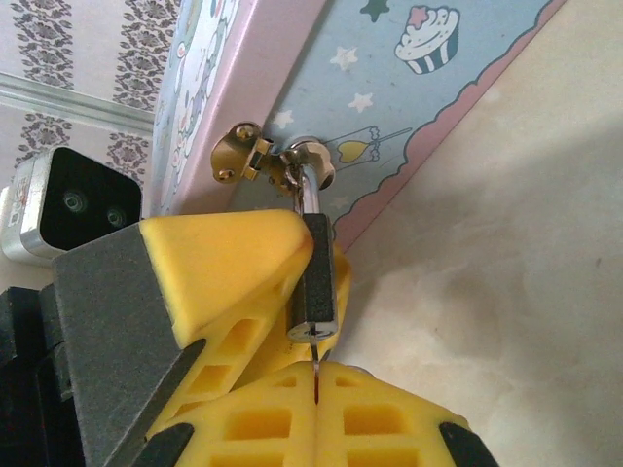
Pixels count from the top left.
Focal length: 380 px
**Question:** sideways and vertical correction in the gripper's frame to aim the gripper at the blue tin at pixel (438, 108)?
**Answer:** Right 1.5 inches, up 2.3 inches

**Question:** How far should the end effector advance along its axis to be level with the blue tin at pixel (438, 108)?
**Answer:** About 2.0 inches

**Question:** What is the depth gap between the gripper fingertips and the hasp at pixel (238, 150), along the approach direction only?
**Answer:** About 1.7 inches

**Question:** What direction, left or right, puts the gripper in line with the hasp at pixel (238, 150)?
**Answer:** Left

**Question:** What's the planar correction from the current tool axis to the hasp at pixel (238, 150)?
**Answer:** Left 0.8 inches, up 1.8 inches

